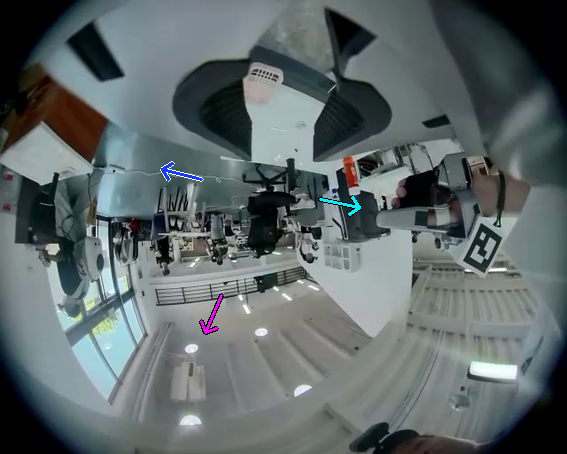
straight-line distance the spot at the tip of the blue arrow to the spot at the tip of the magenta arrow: 6.78 meters
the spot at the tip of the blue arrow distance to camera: 1.21 meters
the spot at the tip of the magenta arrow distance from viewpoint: 4.64 meters
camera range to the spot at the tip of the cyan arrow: 1.52 meters
